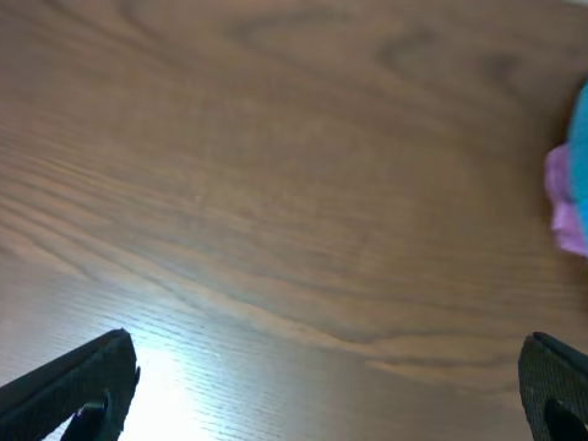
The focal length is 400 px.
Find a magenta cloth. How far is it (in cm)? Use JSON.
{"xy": [566, 221], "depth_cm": 31.2}
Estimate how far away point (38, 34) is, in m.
0.356
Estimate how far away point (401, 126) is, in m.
0.339
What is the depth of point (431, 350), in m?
0.326
